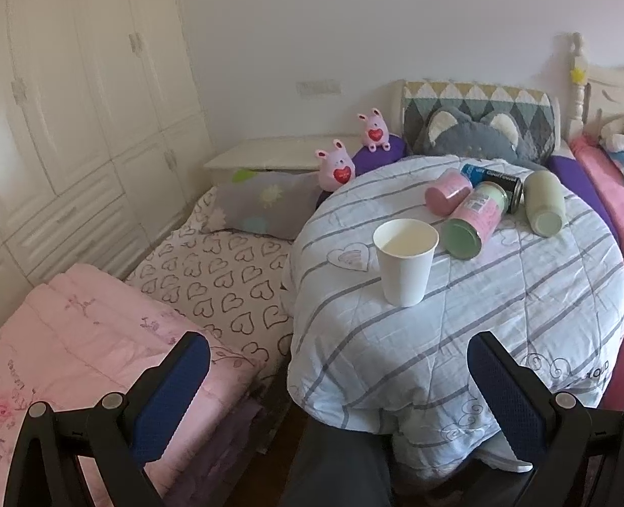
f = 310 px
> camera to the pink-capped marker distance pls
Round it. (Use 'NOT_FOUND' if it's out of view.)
NOT_FOUND
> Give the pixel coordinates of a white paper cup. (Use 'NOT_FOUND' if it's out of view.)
<405, 262>
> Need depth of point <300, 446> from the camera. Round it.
17 inches or so.
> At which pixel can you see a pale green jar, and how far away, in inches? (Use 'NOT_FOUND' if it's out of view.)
<543, 210>, 15 inches
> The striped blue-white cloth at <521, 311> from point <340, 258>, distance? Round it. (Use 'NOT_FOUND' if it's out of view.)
Straight line: 10 inches.
